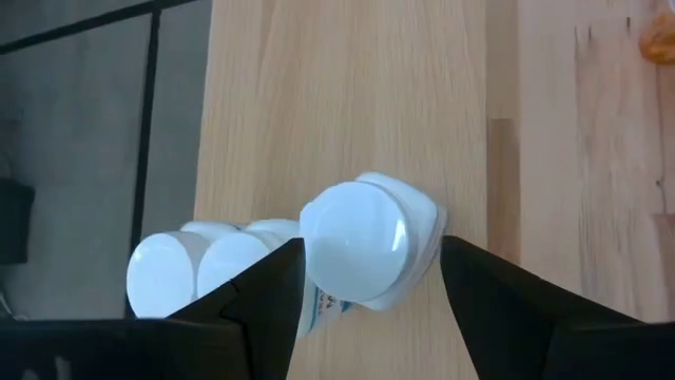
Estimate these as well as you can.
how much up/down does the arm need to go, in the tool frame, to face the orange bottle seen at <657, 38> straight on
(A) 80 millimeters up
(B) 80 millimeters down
A
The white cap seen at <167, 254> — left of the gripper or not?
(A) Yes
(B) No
A
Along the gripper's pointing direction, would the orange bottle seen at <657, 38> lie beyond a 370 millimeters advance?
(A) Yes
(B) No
B
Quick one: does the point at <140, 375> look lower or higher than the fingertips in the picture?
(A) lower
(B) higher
A
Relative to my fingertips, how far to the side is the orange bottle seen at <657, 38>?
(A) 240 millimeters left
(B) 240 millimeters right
B
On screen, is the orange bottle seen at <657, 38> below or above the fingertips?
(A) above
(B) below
A
